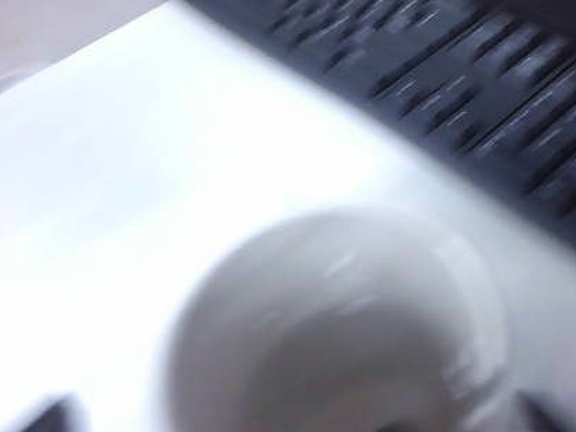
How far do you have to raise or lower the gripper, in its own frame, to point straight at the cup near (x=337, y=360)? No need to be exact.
down: 8 cm
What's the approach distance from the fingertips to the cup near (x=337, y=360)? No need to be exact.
7 cm
